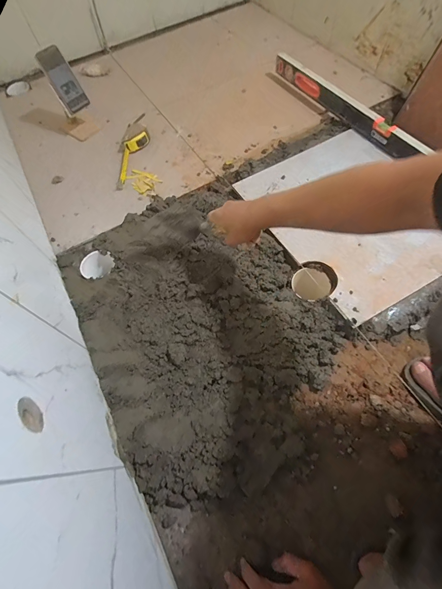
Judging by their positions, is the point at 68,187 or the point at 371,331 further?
the point at 68,187

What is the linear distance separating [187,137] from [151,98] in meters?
0.29

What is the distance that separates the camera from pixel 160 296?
68.6 centimetres

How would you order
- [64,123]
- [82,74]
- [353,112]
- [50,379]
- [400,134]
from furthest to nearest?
1. [82,74]
2. [64,123]
3. [353,112]
4. [400,134]
5. [50,379]

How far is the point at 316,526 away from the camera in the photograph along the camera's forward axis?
1.671 ft

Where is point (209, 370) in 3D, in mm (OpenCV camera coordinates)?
(-25, 156, 612)

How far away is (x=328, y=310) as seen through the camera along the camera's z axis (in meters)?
0.66

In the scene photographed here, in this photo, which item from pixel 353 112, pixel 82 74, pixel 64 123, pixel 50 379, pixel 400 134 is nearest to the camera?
pixel 50 379

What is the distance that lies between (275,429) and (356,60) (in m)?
1.34

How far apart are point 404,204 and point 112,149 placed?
0.96 meters

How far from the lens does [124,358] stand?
631 millimetres

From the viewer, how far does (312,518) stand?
514 mm

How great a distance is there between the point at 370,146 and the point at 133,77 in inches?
38.50

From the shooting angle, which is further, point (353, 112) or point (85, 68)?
point (85, 68)

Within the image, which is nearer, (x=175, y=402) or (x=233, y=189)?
(x=175, y=402)

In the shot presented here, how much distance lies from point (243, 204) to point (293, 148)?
55.9 centimetres

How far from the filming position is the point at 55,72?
2.952 feet

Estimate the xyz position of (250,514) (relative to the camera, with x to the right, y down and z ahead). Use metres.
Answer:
(0.052, 0.382, 0.517)

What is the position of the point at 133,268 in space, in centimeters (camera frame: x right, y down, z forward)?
(-21.7, -6.3, 73.4)

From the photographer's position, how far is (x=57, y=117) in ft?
3.62

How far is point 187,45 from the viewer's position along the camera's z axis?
4.267 feet

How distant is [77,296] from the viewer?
71.2 centimetres

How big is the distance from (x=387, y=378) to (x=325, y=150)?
643 mm
